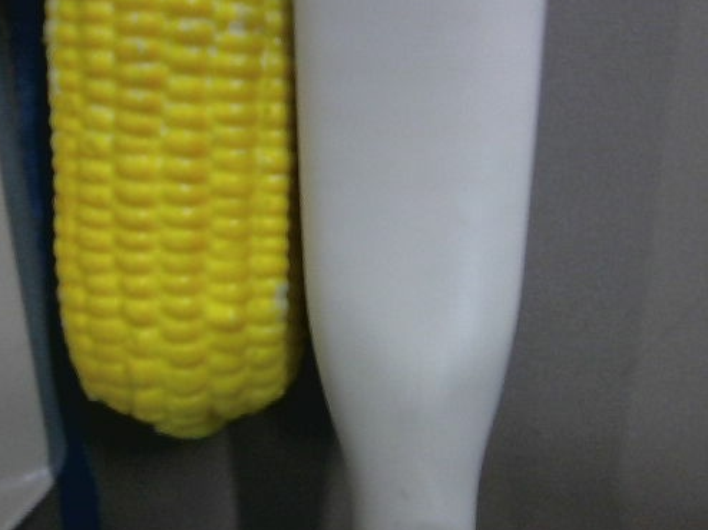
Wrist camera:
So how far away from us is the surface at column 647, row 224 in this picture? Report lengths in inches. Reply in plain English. The z-distance from the camera to the surface at column 647, row 224 is 7.2 inches.
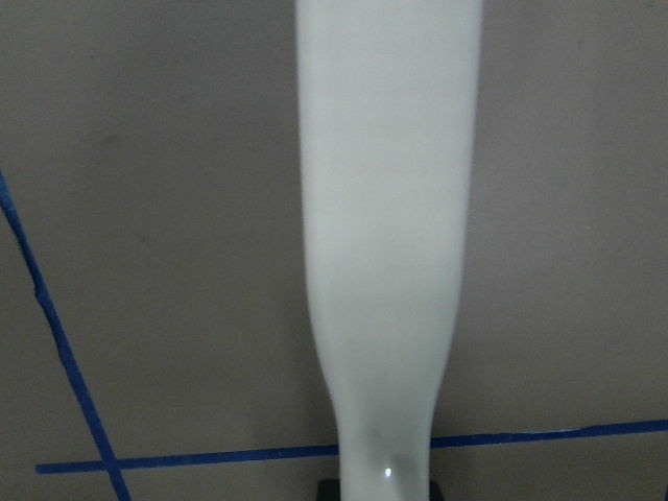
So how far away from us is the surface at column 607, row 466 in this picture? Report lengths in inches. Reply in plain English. The z-distance from the camera to the surface at column 607, row 466 is 13.5 inches.
